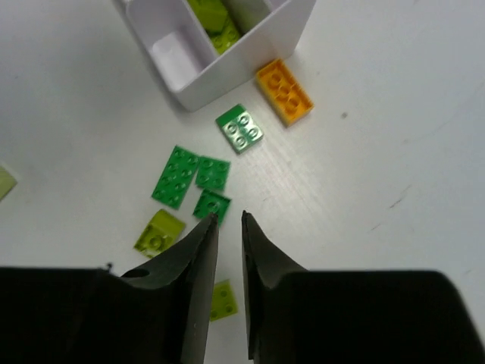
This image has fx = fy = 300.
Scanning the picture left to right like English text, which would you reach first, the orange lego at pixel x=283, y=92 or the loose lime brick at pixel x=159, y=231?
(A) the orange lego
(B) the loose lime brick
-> B
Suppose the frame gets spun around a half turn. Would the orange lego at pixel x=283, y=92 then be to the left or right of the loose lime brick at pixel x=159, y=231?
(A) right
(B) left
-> B
